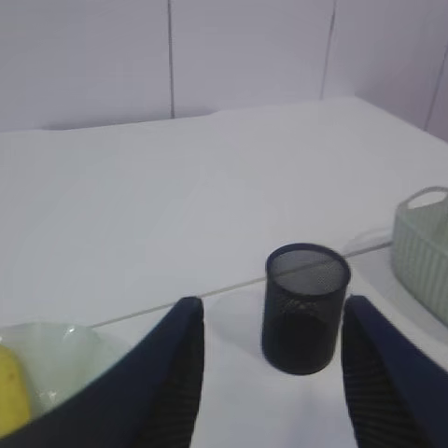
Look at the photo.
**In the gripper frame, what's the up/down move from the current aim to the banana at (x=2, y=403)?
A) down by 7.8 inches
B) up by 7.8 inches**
A)

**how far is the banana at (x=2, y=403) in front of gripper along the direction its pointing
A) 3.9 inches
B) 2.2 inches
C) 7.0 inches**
C)

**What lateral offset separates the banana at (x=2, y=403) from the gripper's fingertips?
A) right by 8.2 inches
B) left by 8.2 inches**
B)

